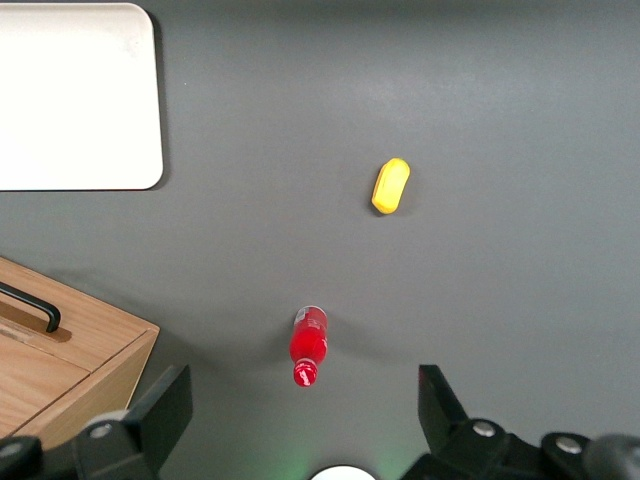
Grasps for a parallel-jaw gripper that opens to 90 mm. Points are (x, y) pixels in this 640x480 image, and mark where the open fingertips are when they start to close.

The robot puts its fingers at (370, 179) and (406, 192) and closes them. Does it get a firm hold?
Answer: Yes

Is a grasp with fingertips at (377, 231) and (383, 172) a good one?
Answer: No

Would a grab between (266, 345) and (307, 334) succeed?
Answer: No

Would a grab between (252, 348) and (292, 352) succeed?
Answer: No

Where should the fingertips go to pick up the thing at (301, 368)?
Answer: [[285, 364], [325, 367]]

